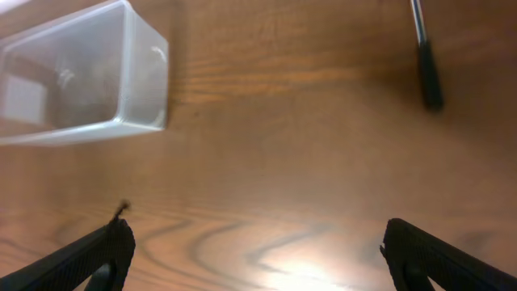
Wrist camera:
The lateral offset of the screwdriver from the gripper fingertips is 0.192 metres to the right.
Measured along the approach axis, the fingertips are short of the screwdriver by 0.229 metres.
